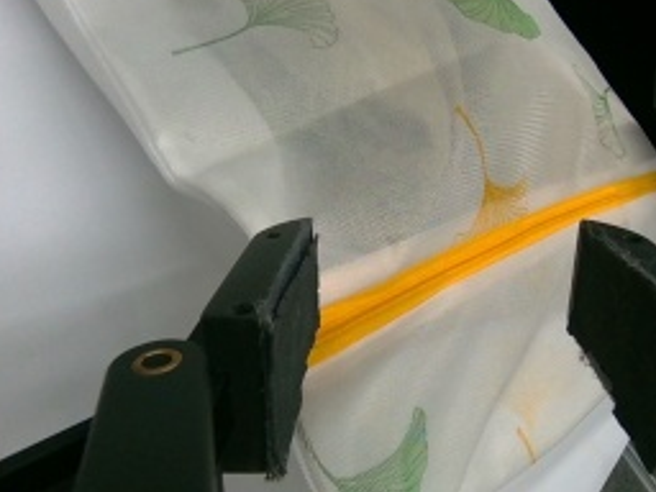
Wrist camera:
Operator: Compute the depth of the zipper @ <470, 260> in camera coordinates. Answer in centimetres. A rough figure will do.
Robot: 19 cm.
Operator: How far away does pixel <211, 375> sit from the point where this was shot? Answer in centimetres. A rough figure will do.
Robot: 8 cm.
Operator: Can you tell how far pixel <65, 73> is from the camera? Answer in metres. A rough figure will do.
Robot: 0.22 m.
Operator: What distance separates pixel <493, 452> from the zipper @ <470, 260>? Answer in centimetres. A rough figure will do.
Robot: 7 cm.
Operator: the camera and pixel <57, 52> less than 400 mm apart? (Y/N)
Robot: Y.
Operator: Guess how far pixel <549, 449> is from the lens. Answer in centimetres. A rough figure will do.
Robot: 22 cm.
